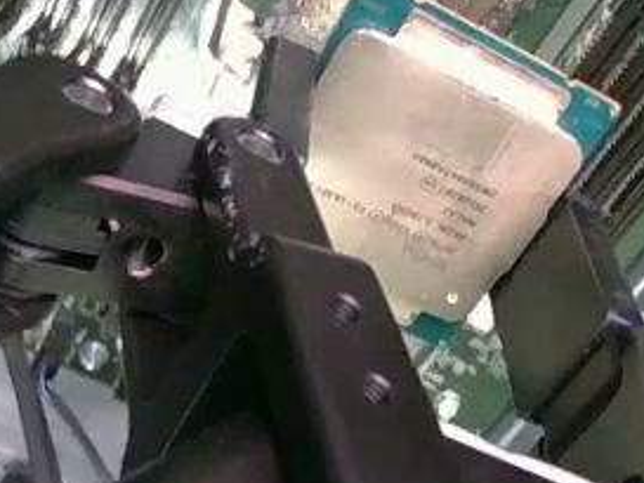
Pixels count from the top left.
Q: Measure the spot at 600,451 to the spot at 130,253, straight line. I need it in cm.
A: 5.9 centimetres
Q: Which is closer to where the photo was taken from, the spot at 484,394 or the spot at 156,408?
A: The spot at 156,408
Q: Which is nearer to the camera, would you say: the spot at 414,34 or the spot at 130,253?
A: The spot at 130,253
